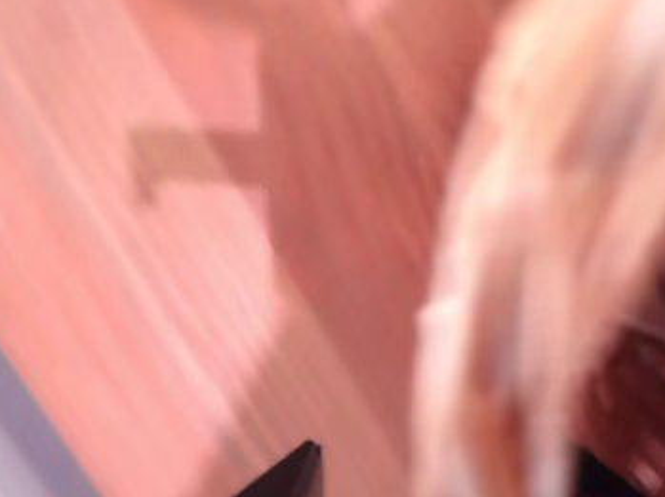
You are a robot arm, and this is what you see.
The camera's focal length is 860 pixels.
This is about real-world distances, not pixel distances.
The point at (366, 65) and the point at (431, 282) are 0.053 metres apart.
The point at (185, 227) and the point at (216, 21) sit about 0.051 metres from each other.
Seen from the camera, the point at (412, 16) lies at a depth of 0.191 metres.
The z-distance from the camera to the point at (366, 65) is 0.197 metres.
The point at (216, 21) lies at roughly 0.204 metres from the camera.
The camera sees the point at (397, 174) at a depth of 0.202 metres.
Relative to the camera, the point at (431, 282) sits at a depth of 0.207 metres.
